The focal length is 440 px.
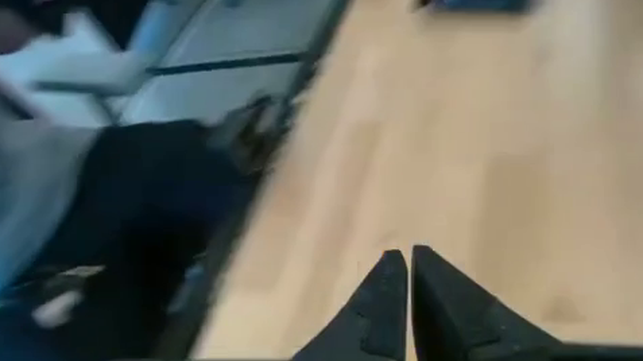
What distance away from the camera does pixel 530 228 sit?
282 millimetres

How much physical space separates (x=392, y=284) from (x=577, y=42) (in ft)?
1.313

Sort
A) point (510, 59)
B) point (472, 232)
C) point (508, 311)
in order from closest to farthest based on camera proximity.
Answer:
point (508, 311) < point (472, 232) < point (510, 59)

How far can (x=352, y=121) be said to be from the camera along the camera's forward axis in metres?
0.417

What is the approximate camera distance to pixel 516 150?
1.080 ft

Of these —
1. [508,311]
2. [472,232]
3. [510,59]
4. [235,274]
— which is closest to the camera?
[508,311]

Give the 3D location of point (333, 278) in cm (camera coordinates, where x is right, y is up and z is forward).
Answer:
(0.9, -7.0, 31.0)

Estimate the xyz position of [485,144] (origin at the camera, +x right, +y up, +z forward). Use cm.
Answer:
(13.2, 2.8, 34.3)

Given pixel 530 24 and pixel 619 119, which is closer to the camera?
pixel 619 119

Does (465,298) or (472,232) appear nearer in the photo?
(465,298)

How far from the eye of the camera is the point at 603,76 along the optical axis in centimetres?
34.8

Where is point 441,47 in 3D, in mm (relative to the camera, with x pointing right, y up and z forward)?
(123, 135, 444)

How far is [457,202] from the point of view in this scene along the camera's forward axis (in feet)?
1.035

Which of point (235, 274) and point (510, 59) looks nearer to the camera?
point (235, 274)

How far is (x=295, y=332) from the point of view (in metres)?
0.292

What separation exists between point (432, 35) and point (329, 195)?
22.3 centimetres

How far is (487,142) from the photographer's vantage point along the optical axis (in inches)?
13.56

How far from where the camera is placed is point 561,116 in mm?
336

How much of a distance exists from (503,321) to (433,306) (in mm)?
13

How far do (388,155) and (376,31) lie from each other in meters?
0.197

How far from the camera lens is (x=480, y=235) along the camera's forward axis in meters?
0.292

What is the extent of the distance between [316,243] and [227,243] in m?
0.079
